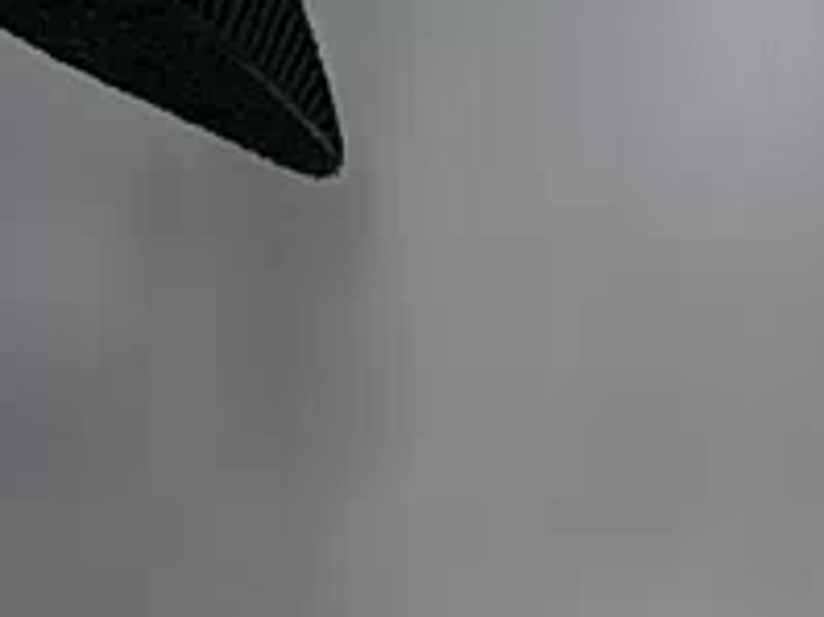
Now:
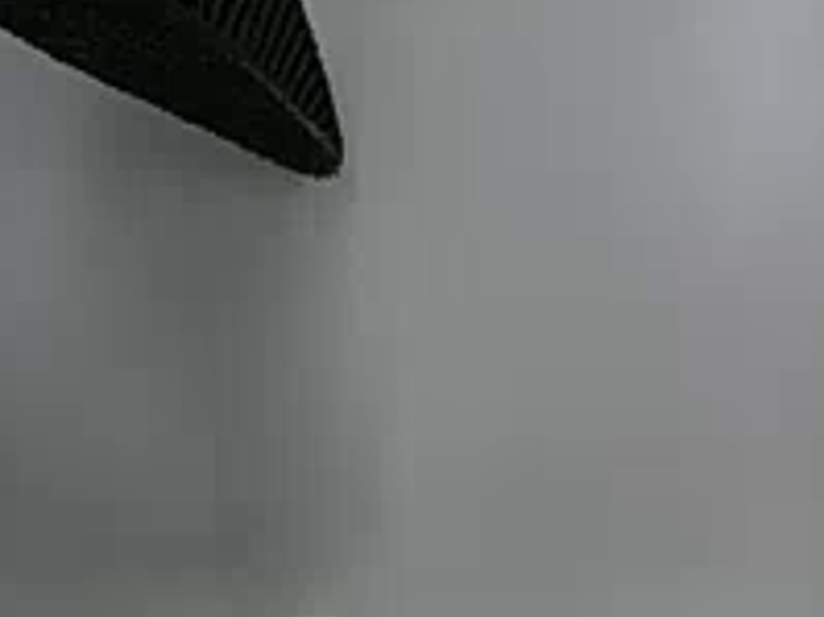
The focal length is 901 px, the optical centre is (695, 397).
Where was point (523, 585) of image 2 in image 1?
[447, 489]
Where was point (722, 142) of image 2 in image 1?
[652, 68]
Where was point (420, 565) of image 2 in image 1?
[343, 463]
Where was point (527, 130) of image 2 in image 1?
[455, 45]
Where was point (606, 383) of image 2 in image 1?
[531, 297]
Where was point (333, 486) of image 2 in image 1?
[257, 382]
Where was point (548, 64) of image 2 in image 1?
out of view
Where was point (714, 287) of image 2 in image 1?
[641, 210]
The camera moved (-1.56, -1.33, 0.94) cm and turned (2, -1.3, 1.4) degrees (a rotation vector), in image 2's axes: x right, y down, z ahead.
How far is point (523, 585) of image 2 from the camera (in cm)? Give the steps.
In image 1: (447, 489)
Lens distortion: small
With the camera's turn undone = (447, 489) rotated by (-2, 1.3, -1.4) degrees = (471, 526)
Parallax in y = 526 − 585 = -59 px
Pixels from centre = 526 − 397 = 129 px
Depth = (focal length × move down − pixels from centre × move ahead) / parallax = (901 × (-1.33) − 129 × 0.94) / (-59) = (-1198.33 − 121.26) / (-59) = -1319.59 / (-59) = 22.4 cm
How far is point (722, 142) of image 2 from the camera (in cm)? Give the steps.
In image 1: (652, 68)
Lens distortion: small
With the camera's turn undone = (652, 68) rotated by (-2, 1.3, -1.4) degrees = (665, 104)
Parallax in x = 665 − 722 = -57 px
Pixels from centre = 665 − 695 = -30 px
Depth = (focal length × move right − pixels from centre × move ahead) / parallax = (901 × (-1.56) − (-30) × 0.94) / (-57) = (-1405.56 − (-28.2)) / (-57) = -1377.36 / (-57) = 24.2 cm
